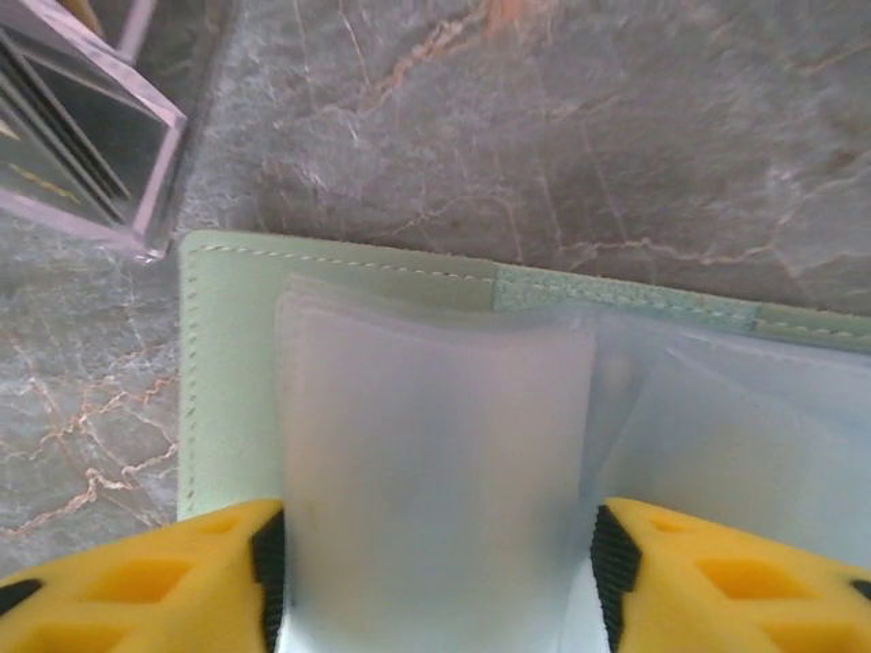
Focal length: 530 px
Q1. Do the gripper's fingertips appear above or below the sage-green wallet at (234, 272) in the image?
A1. The gripper's fingertips appear below the sage-green wallet at (234, 272) in the image.

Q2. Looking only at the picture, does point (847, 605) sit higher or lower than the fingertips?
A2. Point (847, 605) is lower in the picture.

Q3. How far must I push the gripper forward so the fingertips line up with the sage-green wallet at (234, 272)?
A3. That'd be 0.04 meters.

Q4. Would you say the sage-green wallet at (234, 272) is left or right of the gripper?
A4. Hmm, left.

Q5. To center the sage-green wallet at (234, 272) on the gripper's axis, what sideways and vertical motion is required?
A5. Move the gripper 0.04 meters to the left and 0.03 meters up.

